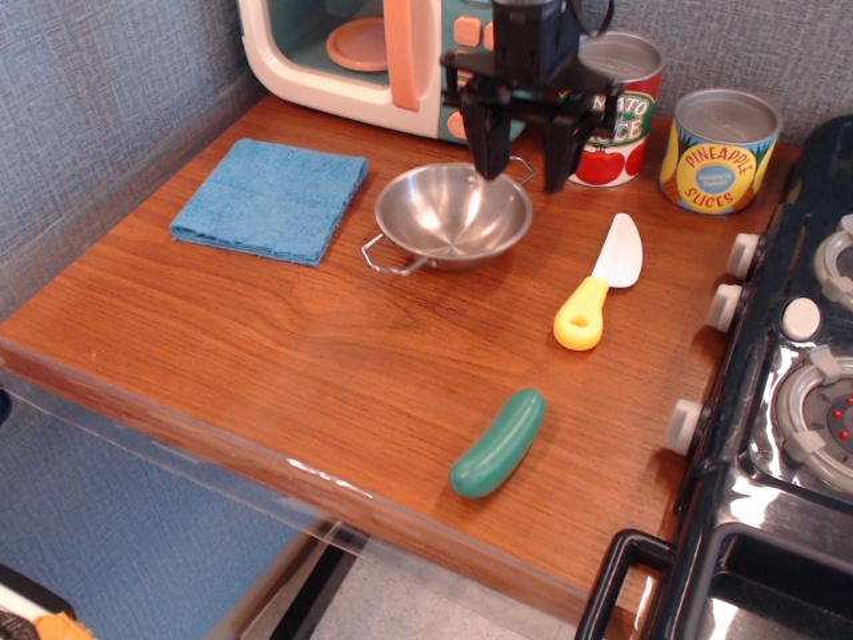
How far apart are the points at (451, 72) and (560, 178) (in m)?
0.08
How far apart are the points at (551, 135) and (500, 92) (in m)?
0.04
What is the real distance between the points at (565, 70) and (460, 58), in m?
0.06
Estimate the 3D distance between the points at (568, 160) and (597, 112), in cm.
2.8
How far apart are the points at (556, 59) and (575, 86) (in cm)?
2.0
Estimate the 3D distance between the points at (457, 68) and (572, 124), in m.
0.07
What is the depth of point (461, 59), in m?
0.44
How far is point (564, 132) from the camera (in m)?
0.42
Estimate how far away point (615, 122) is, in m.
0.41
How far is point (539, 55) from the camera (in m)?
0.40
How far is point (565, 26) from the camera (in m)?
0.41
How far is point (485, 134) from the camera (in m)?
0.45
